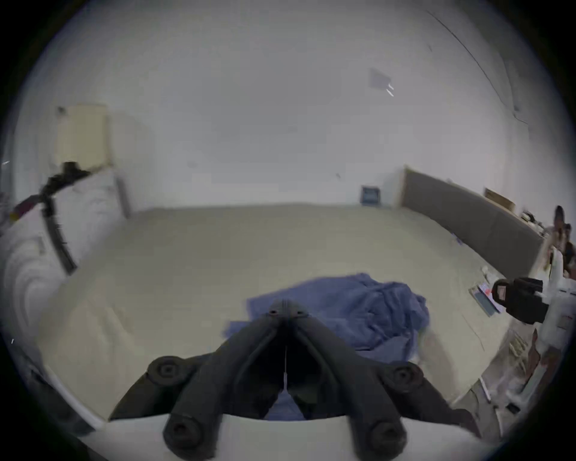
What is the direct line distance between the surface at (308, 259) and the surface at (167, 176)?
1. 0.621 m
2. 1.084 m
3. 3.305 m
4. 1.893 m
2. 1.084 m
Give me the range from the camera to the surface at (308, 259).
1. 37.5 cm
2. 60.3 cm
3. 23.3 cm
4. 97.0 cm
2. 60.3 cm
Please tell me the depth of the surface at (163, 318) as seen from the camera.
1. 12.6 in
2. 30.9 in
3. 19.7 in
1. 12.6 in
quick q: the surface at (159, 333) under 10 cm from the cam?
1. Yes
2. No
2. No
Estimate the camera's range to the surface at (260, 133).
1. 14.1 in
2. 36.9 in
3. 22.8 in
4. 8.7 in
2. 36.9 in
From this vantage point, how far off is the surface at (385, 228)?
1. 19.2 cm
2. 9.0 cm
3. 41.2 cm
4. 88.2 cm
4. 88.2 cm
